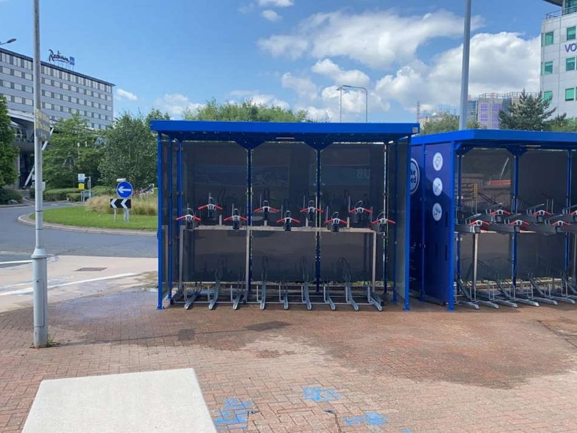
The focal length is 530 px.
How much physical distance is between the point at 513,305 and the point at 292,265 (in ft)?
13.1

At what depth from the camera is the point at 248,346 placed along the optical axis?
21.7 feet

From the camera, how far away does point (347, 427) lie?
14.1 ft

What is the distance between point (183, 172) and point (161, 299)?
2.39 meters

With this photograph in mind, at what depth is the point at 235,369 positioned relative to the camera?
18.7ft

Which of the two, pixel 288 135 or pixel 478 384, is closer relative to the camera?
pixel 478 384

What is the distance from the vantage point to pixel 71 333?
7.31 meters

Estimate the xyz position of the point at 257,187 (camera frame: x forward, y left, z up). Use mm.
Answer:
(9921, 579, 537)

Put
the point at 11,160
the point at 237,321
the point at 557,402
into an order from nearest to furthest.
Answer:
the point at 557,402, the point at 237,321, the point at 11,160

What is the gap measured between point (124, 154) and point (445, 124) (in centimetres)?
3782

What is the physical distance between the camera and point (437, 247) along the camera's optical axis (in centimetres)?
921

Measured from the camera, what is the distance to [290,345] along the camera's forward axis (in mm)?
6669

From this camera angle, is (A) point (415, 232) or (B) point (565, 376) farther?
(A) point (415, 232)

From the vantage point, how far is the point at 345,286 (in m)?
9.83

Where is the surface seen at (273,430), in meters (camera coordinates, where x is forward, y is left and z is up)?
(4.24, 0.12, -1.71)

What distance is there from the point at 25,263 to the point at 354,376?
1304cm

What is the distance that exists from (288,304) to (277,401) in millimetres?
4409

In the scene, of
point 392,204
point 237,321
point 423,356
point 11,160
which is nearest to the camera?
point 423,356

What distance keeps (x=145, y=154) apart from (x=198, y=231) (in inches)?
949

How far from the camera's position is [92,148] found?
60.8 meters

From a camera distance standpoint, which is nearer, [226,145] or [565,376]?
[565,376]

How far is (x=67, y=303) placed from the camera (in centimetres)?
948

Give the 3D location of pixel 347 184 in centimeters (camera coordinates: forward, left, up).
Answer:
(980, -109, 60)
